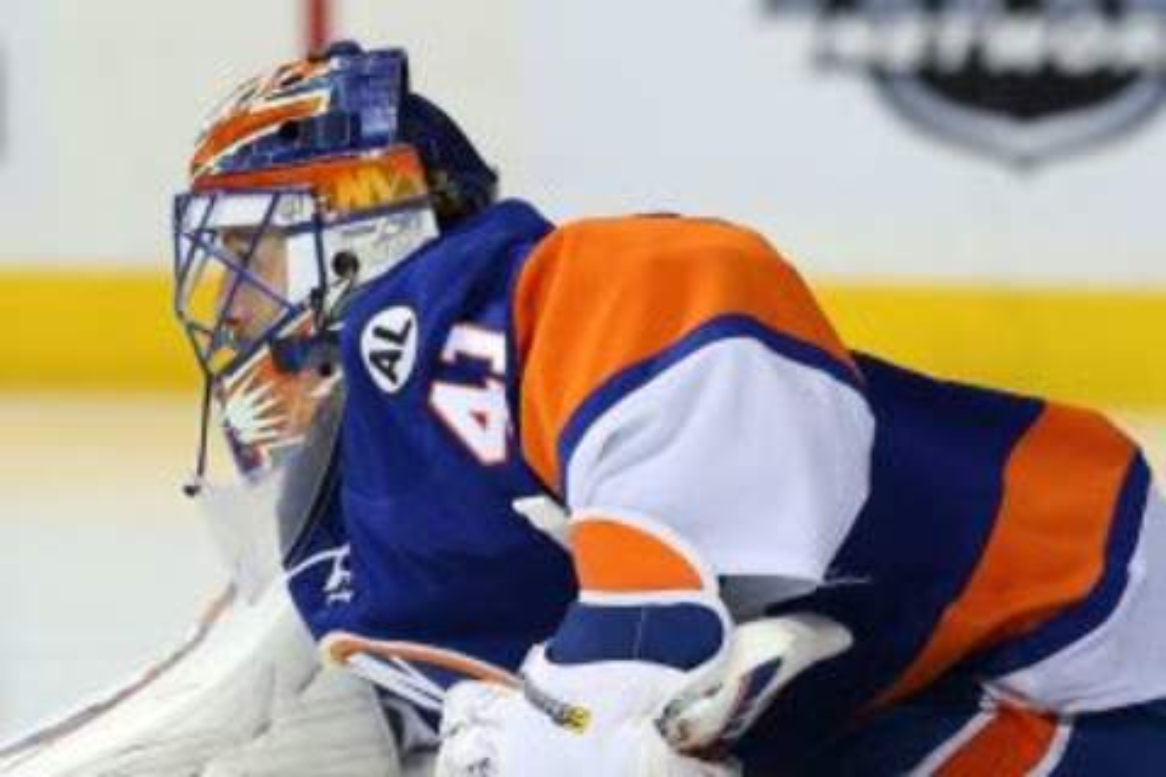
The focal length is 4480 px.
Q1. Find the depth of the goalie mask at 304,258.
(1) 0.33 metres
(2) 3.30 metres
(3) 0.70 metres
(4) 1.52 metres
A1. (2)

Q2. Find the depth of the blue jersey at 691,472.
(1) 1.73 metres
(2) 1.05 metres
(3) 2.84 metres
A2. (3)

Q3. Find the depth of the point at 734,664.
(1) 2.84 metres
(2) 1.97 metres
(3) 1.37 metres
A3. (1)

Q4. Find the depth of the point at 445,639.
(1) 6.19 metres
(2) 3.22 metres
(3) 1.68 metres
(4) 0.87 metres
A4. (2)

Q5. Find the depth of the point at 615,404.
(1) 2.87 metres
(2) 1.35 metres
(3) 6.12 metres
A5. (1)

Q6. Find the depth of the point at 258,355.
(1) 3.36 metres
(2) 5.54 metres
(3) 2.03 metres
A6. (1)

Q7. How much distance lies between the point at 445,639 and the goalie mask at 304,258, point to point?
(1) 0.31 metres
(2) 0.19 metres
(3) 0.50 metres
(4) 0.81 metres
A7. (1)

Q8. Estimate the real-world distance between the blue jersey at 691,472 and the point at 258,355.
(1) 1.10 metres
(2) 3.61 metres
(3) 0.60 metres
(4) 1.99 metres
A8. (3)

